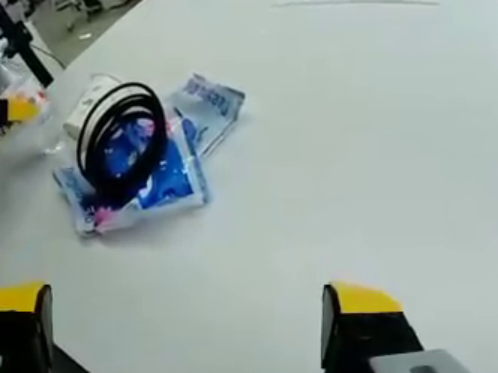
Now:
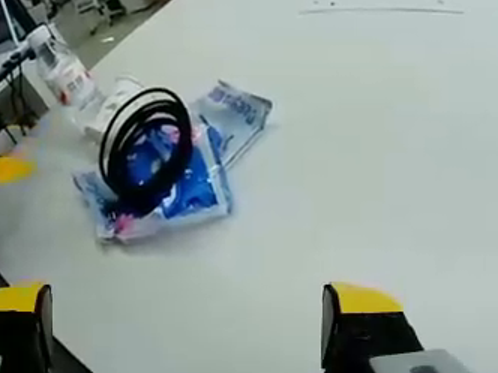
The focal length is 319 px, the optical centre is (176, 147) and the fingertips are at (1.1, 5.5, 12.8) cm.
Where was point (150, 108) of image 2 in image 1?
[126, 102]
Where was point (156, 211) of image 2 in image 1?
[133, 203]
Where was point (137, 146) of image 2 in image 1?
[113, 139]
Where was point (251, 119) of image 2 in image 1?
[225, 110]
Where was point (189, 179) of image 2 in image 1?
[165, 170]
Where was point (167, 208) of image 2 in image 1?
[143, 199]
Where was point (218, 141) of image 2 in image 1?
[192, 133]
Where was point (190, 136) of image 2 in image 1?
[165, 129]
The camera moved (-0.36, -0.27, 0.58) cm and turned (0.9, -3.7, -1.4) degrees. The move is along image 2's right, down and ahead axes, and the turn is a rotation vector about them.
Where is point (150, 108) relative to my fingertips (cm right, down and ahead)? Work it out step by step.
Same point in image 1: (126, 102)
Lens distortion: small
With the camera's turn undone = (126, 102) rotated by (-0.9, 3.7, 1.4) degrees = (148, 106)
Shift in x = 148 - 150 = -2 px, too small to triangulate
Estimated depth ~ 31.9 cm
Right of the camera = (x - centre x) * depth / focal length = (150 - 176) * 31.9 / 319 = -2.6 cm
Down from the camera = (y - centre y) * depth / focal length = (108 - 147) * 31.9 / 319 = -3.9 cm
Offset = (right, down, depth) - fingertips = (-2.6, -3.9, 31.9) - (1.1, 5.5, 12.8) = (-3.7, -9.4, 19.1) cm
Is that point where the fingertips would close? no
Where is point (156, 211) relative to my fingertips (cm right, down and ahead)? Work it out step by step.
Same point in image 1: (133, 203)
Lens distortion: small
With the camera's turn undone = (133, 203) rotated by (-0.9, 3.7, 1.4) degrees = (152, 207)
Shift in x = 152 - 156 = -4 px, too small to triangulate
Estimated depth ~ 25.0 cm
Right of the camera = (x - centre x) * depth / focal length = (156 - 176) * 25.0 / 319 = -1.6 cm
Down from the camera = (y - centre y) * depth / focal length = (211 - 147) * 25.0 / 319 = 5.0 cm
Offset = (right, down, depth) - fingertips = (-1.6, 5.0, 25.0) - (1.1, 5.5, 12.8) = (-2.7, -0.5, 12.2) cm
Is that point where the fingertips would close? no
